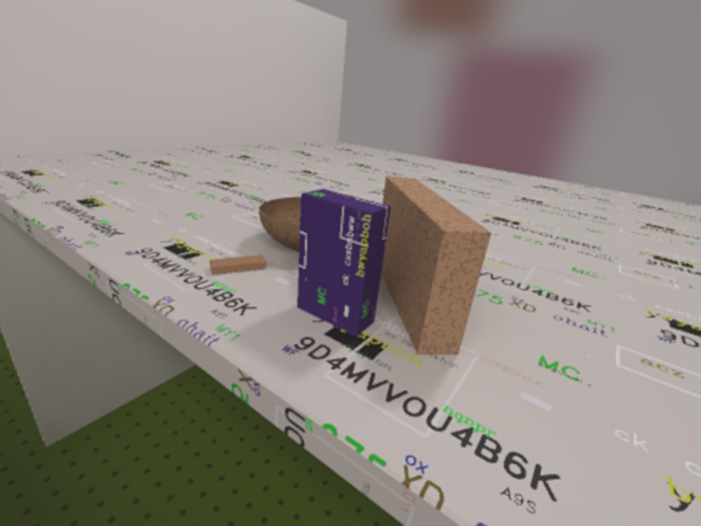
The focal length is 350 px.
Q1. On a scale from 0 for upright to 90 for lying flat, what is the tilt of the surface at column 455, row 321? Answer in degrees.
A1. 0

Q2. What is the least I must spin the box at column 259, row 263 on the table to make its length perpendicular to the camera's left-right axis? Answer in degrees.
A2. 62

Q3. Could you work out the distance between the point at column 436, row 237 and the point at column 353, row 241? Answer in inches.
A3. 2

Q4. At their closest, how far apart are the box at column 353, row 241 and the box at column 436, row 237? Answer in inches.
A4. 1

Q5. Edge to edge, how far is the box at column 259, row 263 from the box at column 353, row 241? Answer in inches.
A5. 3

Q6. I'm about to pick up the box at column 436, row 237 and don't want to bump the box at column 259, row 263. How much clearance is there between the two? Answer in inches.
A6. 5

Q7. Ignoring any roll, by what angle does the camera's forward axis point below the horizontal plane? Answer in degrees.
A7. 24

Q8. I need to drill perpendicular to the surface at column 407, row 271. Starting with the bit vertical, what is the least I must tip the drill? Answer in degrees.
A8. 90

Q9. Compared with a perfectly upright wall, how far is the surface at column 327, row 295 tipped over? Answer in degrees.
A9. 0

